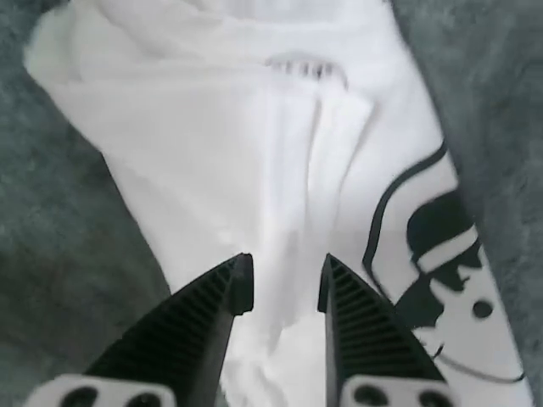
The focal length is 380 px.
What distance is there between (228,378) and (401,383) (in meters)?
0.15

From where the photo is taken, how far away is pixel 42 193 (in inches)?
6.66

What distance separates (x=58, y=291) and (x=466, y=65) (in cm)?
20.7

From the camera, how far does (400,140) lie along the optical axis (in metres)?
0.16

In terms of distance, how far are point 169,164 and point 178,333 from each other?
8.7cm

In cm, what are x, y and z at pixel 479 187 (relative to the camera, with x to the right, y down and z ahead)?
(9.4, -0.6, 17.2)

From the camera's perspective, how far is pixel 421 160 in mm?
166

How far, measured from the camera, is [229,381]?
0.21 metres

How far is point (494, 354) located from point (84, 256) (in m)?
0.22

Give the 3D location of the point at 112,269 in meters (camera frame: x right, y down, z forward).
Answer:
(-0.074, 0.033, 0.183)

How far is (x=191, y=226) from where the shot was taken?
0.17 m

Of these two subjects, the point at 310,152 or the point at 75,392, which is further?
the point at 310,152

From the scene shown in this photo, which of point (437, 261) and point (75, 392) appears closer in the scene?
point (75, 392)

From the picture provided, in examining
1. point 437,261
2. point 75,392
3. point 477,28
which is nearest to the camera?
point 75,392

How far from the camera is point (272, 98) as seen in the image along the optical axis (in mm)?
154

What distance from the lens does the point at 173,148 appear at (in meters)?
0.16

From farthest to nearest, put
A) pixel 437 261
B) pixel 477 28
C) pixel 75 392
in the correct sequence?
pixel 437 261 > pixel 477 28 > pixel 75 392

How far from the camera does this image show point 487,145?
16.5 cm

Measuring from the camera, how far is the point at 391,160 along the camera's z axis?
16.6 centimetres

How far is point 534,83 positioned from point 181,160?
5.83 inches

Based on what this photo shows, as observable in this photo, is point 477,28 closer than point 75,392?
No

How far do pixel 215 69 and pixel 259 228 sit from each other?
0.07 meters

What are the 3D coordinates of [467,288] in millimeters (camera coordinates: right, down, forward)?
(98, 43, 190)
